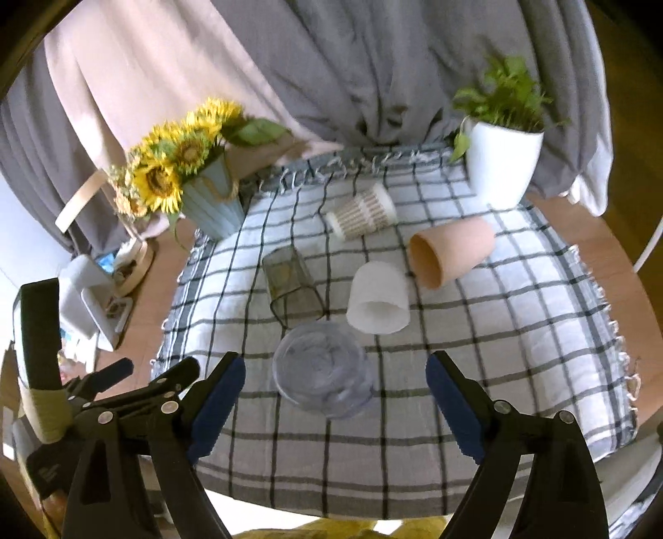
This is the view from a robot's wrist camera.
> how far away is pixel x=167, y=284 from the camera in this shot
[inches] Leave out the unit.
18.6
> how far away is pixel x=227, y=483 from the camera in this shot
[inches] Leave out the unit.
8.6
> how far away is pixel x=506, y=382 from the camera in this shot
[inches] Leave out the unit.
8.7
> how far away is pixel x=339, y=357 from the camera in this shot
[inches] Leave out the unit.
6.7
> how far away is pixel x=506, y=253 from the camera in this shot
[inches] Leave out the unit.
12.4
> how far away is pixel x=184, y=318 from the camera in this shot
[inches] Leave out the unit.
15.3
